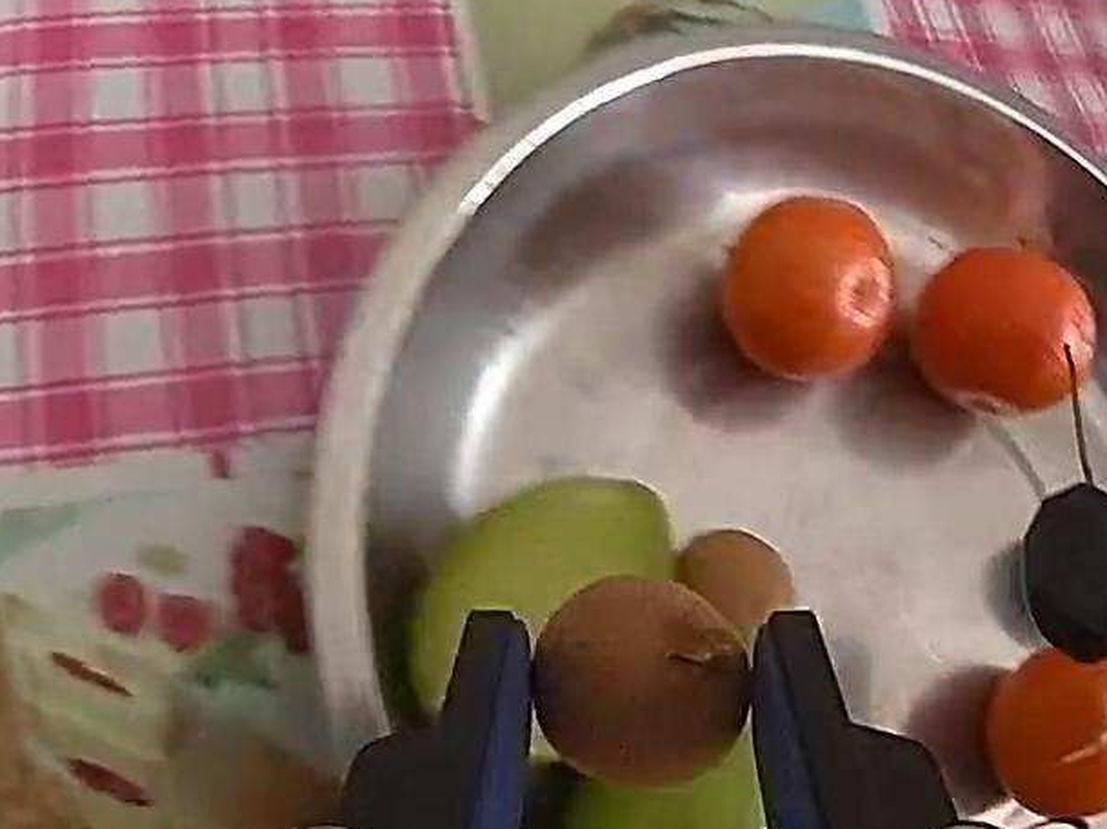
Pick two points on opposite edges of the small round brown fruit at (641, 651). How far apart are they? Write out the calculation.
True size ≈ 2.4 cm
Edge pixels: (641, 577), (641, 786)
Apparent size = 786 − 577 = 209 px
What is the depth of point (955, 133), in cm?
25.4
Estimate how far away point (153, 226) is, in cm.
19.6
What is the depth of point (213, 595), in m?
0.177
